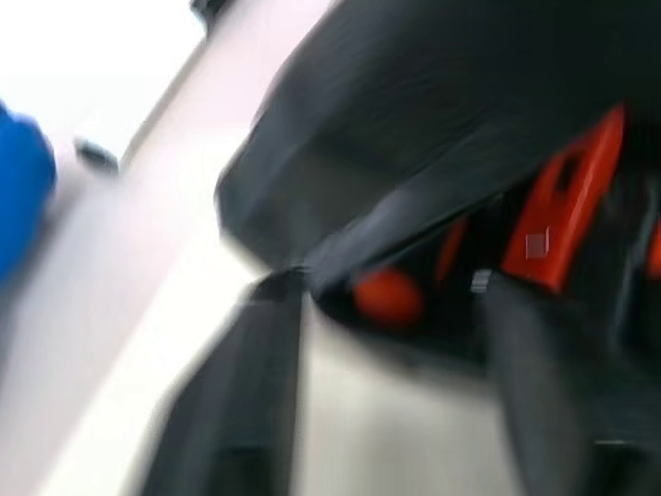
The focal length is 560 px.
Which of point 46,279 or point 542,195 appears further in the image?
point 46,279

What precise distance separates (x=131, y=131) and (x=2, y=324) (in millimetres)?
109

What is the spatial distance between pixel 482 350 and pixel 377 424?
0.031 m

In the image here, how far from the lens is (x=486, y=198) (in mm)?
81

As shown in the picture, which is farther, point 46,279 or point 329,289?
point 46,279

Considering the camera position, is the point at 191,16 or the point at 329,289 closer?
the point at 329,289

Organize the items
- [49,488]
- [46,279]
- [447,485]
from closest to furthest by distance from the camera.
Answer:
[447,485] < [49,488] < [46,279]

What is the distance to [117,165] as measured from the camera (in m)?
0.285

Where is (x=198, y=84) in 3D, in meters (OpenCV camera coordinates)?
(-0.071, -0.088, 0.305)

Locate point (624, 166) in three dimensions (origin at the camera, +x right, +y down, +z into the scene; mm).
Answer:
(69, -19, 129)

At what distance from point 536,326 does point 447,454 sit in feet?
0.132

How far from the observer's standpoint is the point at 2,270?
0.772ft

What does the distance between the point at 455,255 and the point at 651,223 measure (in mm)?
43

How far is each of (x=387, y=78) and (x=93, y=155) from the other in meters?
0.263

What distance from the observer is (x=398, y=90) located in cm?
7.3

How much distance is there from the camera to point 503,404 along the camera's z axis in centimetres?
9.5

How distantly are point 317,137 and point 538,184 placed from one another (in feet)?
0.239

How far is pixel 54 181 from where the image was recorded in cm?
27.5

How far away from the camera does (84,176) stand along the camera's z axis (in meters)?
0.299

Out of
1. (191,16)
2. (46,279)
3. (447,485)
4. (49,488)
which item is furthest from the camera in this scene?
(191,16)

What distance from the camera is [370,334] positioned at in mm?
125

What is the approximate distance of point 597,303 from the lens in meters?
0.112

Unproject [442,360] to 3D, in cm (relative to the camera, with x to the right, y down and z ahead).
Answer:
(2.4, 2.4, 11.8)
